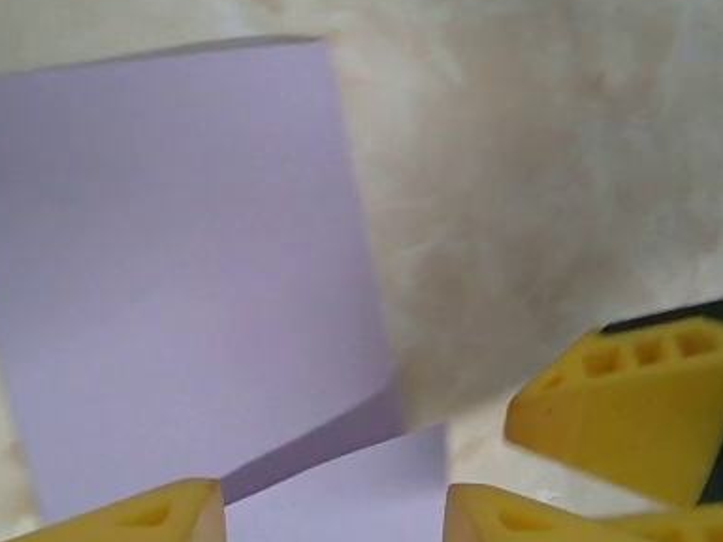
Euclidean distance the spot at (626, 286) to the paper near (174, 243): 0.199 m.
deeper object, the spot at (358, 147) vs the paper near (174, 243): The spot at (358, 147).
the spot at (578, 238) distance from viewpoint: 0.275 m.
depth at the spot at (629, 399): 0.193 m.
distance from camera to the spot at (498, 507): 0.085 m.
